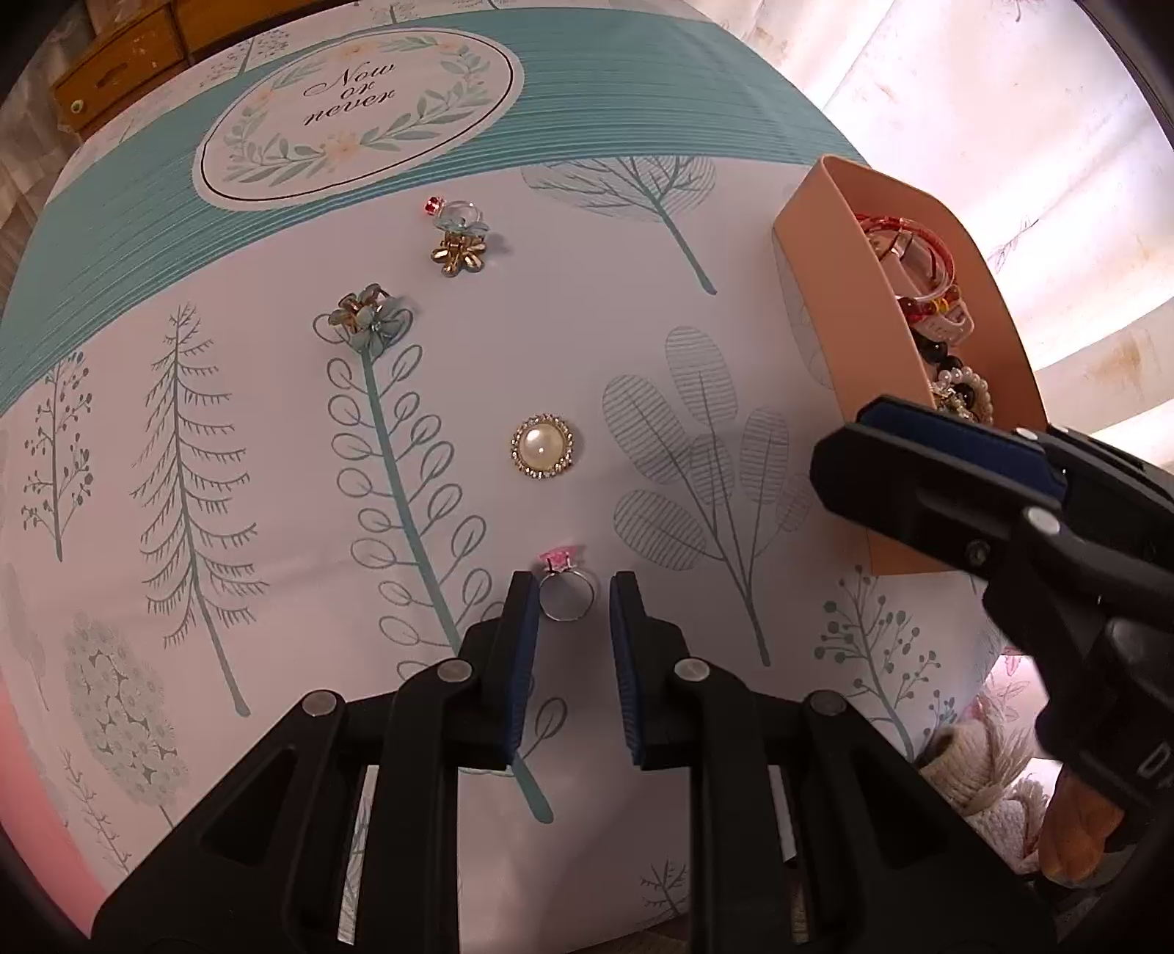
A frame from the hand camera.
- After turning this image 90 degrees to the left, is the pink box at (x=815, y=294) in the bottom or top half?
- top
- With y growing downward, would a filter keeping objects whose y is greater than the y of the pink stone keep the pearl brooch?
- no
